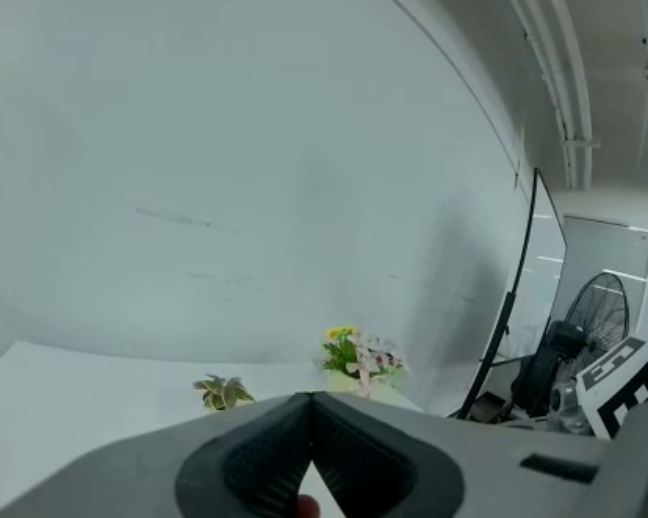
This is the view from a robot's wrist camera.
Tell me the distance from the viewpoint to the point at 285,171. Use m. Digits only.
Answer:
0.578
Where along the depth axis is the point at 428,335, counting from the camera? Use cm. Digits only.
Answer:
111.5
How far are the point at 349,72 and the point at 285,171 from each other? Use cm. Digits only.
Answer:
40.3
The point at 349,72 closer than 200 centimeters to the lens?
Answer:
Yes.
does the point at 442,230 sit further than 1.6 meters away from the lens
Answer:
No.
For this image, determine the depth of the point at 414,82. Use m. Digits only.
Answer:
0.802
